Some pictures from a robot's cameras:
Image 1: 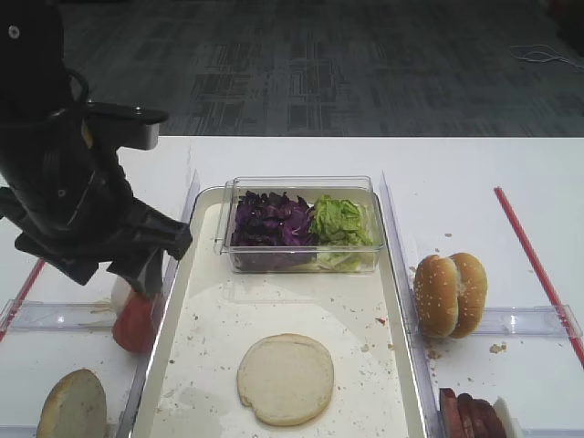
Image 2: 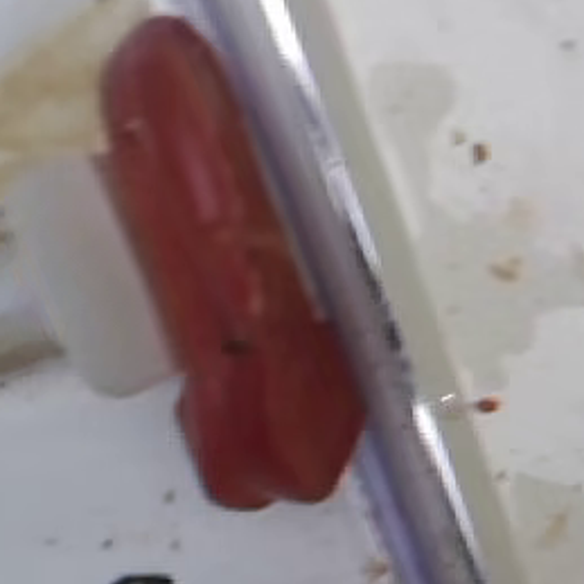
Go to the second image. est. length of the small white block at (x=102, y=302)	4.0 centimetres
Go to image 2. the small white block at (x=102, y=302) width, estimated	1.7 centimetres
